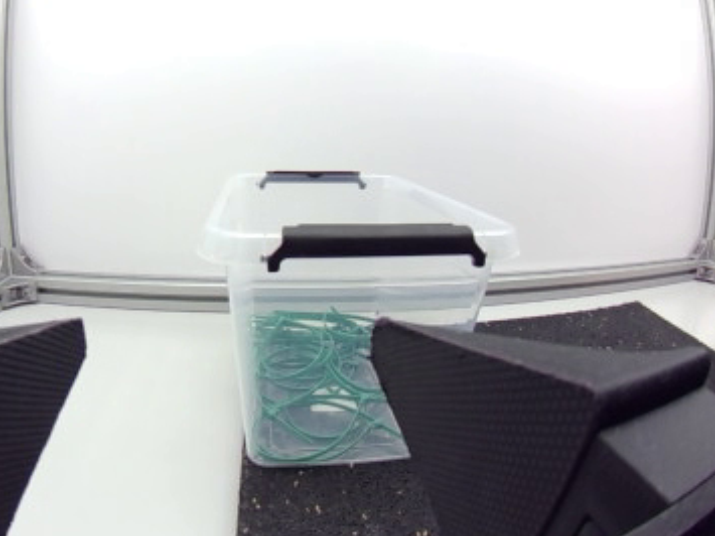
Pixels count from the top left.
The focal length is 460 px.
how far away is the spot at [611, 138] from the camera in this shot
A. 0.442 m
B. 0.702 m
B
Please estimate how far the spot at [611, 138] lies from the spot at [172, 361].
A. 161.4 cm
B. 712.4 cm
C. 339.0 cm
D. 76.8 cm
D
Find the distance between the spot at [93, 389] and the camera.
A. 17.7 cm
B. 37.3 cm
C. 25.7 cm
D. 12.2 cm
B
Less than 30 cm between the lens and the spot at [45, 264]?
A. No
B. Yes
A
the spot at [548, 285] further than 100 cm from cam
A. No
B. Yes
A
